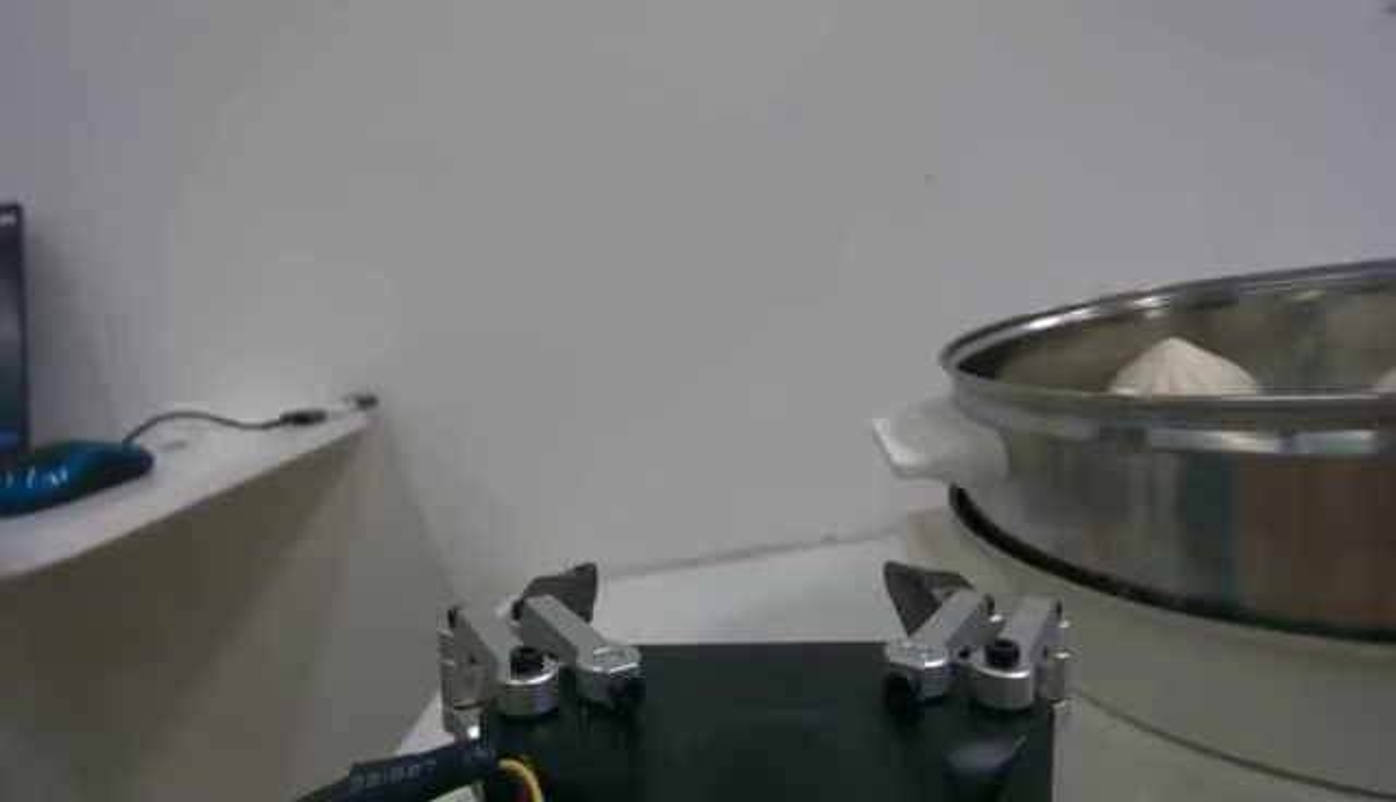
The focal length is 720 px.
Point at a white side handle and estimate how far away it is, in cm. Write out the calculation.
Location: (943, 447)
Edge pixels: (892, 464), (991, 431)
Apparent span = sqrt((991 - 892)^2 + (464 - 431)^2) = 104 px
Actual span: about 4.3 cm
Depth = focal length * actual span / apparent span = 720 * 4.3 / 104 = 29.8 cm
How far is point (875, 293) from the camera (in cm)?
64.4
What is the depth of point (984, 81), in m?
0.60
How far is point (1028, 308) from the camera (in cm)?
63.8
